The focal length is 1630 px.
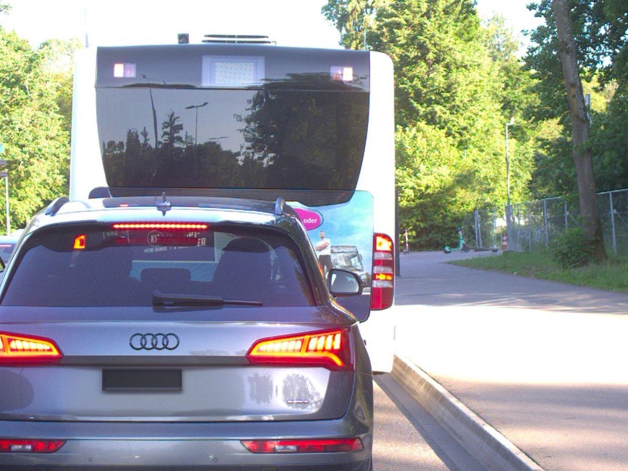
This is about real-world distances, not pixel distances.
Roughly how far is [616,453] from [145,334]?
13.3 ft

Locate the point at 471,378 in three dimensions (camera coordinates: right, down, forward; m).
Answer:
(1.39, 1.24, 14.37)

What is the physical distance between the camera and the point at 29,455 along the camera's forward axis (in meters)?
6.50

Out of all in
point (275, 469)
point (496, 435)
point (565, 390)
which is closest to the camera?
point (275, 469)

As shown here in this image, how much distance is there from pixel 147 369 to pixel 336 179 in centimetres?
592

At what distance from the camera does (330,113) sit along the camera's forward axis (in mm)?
12384

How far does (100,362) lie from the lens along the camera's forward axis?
654 centimetres

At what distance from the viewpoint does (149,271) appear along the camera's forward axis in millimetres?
6667

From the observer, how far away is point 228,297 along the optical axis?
6555 millimetres

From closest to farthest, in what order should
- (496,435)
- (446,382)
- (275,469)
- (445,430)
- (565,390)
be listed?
(275,469), (496,435), (445,430), (565,390), (446,382)

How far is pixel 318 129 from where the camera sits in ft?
40.4

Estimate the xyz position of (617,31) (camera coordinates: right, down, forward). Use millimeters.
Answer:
(8979, -6011, 48592)

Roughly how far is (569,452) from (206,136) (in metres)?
4.04

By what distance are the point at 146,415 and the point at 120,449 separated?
17 cm

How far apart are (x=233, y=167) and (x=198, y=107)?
523mm

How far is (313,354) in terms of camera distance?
264 inches

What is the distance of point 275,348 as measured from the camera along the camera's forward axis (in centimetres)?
660

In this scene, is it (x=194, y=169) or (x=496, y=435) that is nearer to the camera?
(x=496, y=435)

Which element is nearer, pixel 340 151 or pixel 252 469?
pixel 252 469

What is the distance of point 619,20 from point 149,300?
43131 mm

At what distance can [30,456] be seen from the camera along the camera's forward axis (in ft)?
21.2

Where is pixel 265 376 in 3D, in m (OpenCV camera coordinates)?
(-0.20, 0.57, 6.59)

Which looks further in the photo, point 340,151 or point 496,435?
point 340,151
